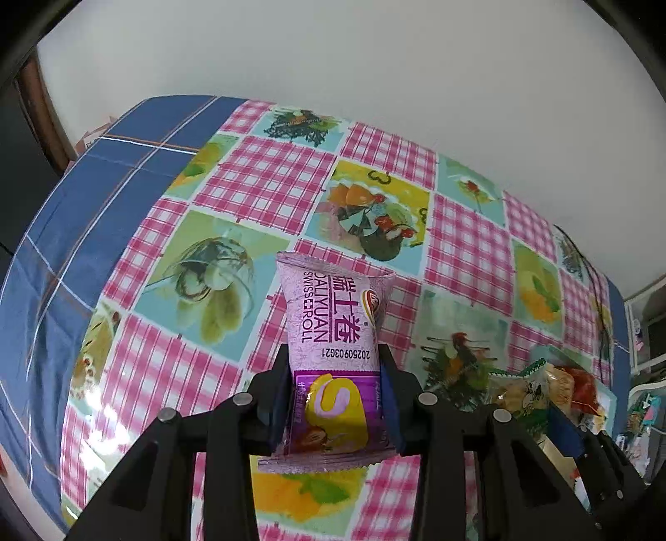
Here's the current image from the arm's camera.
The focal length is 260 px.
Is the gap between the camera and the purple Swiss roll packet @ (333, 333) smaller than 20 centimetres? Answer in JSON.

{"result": true}

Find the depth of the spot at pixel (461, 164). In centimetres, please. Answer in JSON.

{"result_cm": 31.4}

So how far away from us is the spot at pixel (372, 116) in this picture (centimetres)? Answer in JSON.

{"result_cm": 30.2}

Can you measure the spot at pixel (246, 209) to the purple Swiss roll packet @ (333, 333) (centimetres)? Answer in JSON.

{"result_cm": 18.2}

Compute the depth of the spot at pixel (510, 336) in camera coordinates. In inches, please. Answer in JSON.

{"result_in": 8.9}

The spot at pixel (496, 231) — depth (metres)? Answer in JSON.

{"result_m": 0.275}

